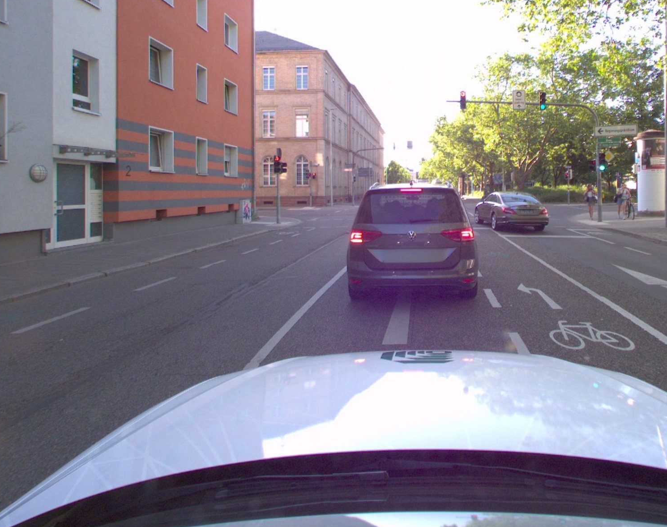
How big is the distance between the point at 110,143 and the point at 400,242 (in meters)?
10.3

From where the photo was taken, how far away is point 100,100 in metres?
12.1

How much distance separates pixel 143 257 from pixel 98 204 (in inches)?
122

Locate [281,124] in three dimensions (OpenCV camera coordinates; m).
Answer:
(-4.48, -12.16, 38.26)

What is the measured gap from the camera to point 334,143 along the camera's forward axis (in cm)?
4155

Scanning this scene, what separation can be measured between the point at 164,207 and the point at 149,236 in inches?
40.6

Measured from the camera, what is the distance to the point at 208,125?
56.9ft

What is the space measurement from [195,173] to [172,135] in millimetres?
1826

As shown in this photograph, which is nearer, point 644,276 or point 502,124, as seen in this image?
point 644,276

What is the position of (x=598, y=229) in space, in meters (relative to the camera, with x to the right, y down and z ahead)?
(10.13, -1.18, 15.18)

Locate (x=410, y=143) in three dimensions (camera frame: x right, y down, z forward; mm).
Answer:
(7375, -11203, 39643)

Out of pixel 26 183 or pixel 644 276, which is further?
pixel 26 183

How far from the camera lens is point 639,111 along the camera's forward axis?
34.4 metres

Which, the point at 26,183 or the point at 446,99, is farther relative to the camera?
the point at 446,99

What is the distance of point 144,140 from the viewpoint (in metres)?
13.9

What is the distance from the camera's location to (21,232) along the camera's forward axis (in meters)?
10.6

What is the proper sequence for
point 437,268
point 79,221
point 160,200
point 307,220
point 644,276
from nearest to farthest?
point 437,268, point 644,276, point 79,221, point 160,200, point 307,220

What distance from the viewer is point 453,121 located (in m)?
63.9

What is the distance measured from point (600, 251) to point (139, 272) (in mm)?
10244

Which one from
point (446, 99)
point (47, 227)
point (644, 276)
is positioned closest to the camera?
point (644, 276)

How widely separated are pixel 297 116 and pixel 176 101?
954 inches

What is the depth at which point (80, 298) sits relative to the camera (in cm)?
749

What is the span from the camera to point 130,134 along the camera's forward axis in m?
13.2
